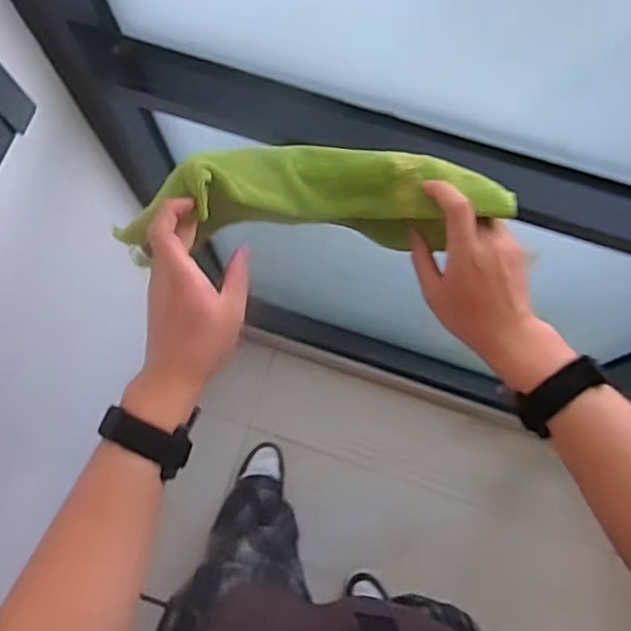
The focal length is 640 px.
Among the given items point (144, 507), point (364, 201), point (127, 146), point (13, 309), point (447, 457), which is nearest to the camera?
point (144, 507)

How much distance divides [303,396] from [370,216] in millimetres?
975

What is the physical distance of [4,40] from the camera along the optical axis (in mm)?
548

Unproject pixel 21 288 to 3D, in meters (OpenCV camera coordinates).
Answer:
(-0.296, -0.033, 0.645)

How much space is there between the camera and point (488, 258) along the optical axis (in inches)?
18.44

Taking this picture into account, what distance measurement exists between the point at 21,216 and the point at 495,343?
1.525 feet

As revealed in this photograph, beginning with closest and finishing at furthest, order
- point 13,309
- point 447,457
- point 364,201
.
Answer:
point 364,201 < point 13,309 < point 447,457

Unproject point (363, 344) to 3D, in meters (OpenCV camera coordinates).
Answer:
(0.106, 0.048, 1.446)

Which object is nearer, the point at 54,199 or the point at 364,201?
the point at 364,201

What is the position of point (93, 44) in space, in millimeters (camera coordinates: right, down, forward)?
(-198, -243, 533)

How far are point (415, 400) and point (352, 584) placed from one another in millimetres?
370

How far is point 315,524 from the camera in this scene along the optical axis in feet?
4.75

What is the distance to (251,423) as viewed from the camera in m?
1.44

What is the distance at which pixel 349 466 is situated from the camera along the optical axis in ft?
4.76

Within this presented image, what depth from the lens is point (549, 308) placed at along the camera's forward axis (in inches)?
40.70

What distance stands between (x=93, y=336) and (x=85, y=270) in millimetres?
74

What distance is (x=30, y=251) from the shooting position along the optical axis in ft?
2.12

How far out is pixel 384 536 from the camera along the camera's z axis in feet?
4.68

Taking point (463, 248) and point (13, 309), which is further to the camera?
point (13, 309)

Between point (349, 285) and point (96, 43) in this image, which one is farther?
point (349, 285)

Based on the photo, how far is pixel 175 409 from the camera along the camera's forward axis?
468 millimetres

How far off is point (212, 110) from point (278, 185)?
7.31 inches

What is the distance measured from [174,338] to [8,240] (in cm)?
26.9
